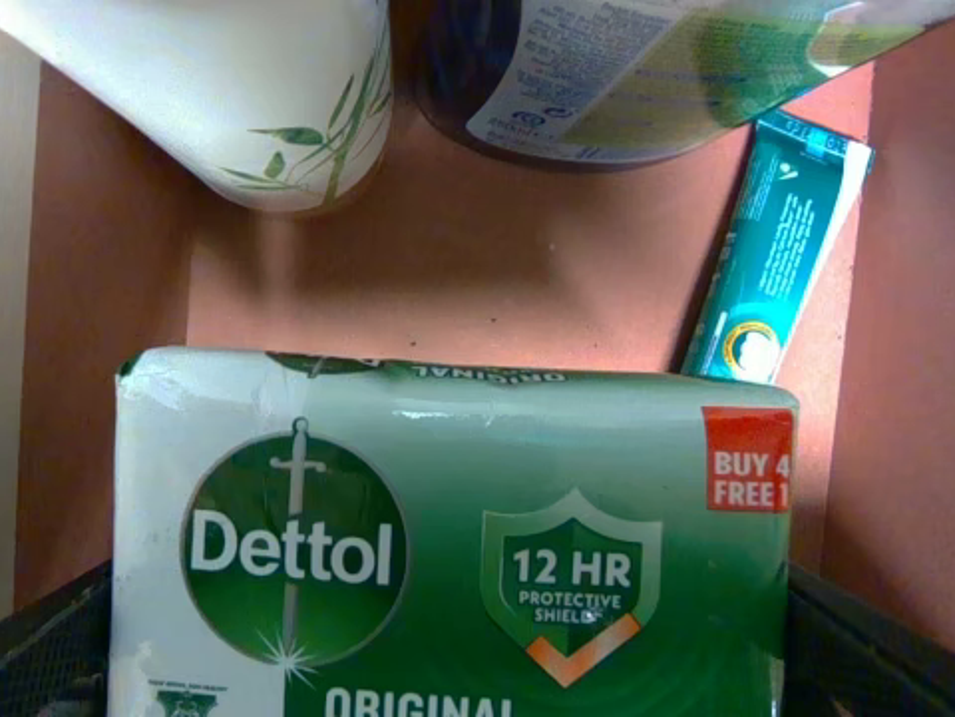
- the teal tube at (808, 162) L/R of the jaws: Right
- jaw alignment to the green-and-white Dettol soap packet at (432, 540): 0.2cm right, 2.2cm up
- Up or down in image to aim the gripper at the teal tube at (808, 162): Up
- the teal tube at (808, 162) distance along gripper axis: 10.9cm
